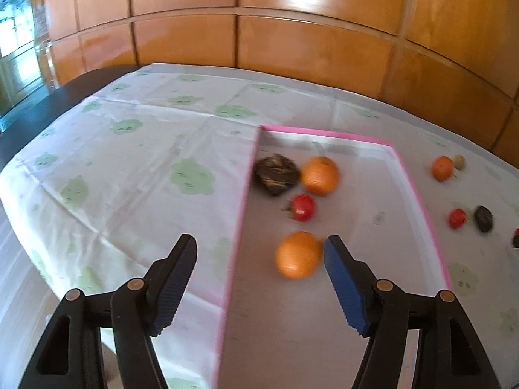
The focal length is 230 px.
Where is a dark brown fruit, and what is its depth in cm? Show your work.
Position in the image: (276, 173)
Opposite edges: (267, 157), (287, 190)
Apparent size = √((287 − 267)² + (190 − 157)²) = 39 px
Actual size ≈ 3.9 cm
Distance = focal length × actual size / apparent size = 230 × 3.9 / 39 = 23.0 cm
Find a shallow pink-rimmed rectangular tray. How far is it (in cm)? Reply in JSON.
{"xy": [291, 346], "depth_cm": 13.2}
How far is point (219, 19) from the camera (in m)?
0.471
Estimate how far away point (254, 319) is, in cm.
14.8
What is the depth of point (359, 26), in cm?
38.4
